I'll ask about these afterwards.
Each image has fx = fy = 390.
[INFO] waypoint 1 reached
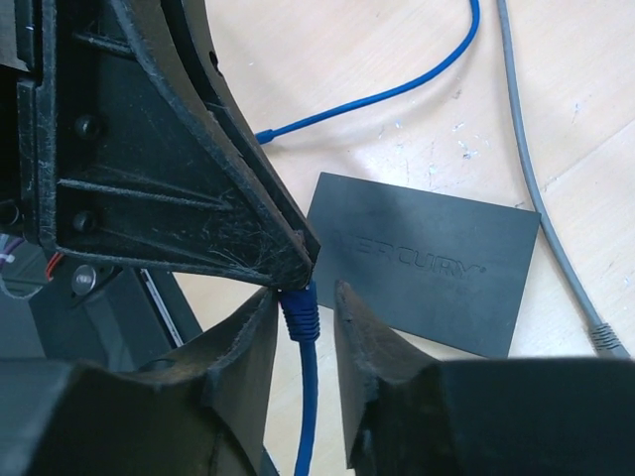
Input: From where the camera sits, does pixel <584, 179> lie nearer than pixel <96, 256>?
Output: no
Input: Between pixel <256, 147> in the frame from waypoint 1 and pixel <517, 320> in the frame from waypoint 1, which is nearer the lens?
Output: pixel <256, 147> in the frame from waypoint 1
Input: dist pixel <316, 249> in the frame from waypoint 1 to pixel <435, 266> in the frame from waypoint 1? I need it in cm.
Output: about 14.3 centimeters
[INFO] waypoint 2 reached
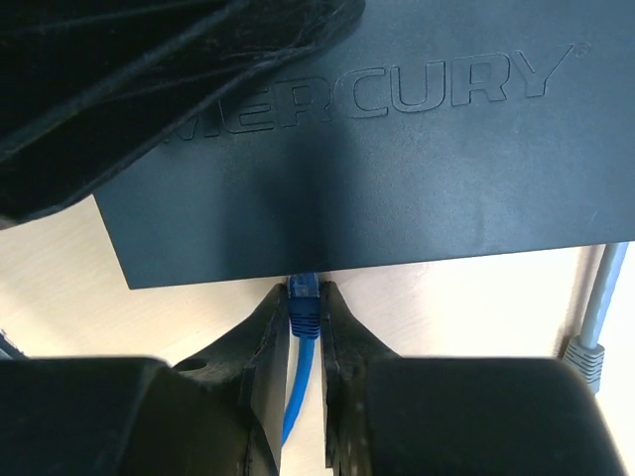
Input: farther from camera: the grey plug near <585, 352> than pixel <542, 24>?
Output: yes
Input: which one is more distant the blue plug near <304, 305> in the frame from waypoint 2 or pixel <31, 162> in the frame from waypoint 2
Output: the blue plug near <304, 305> in the frame from waypoint 2
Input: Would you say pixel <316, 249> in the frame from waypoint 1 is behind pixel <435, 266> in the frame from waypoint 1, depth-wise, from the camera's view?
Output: no
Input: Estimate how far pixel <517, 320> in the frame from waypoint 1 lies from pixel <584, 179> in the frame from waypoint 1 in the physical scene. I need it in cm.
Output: about 10.7 centimeters
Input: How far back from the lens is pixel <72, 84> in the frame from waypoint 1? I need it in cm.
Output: about 10.3 centimeters
